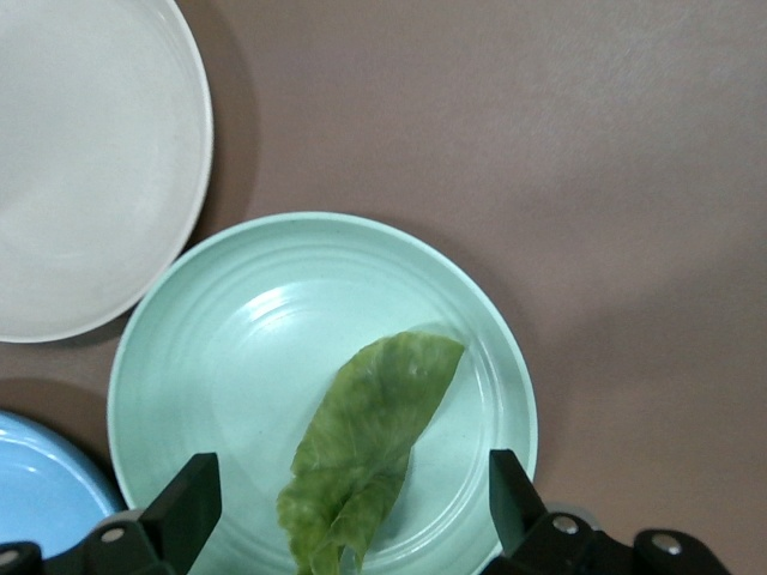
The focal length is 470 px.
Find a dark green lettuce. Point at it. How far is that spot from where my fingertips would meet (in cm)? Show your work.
Where the fingertips would meet: pixel (355, 458), depth ≈ 16.4 cm
Dark green lettuce: pixel (366, 448), depth ≈ 20.5 cm
Ahead = object depth − fingertip depth = 20.5 − 16.4 = 4.1 cm
Right of the fingertips ≈ 0.2 cm
Down from the fingertips ≈ 1.1 cm
Total distance = √(ahead² + right² + down²) = √(4.1² + 0.2² + 1.1²) = 4.2 cm
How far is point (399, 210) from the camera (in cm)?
22.2
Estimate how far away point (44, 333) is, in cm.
21.4
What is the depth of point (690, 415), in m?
0.219
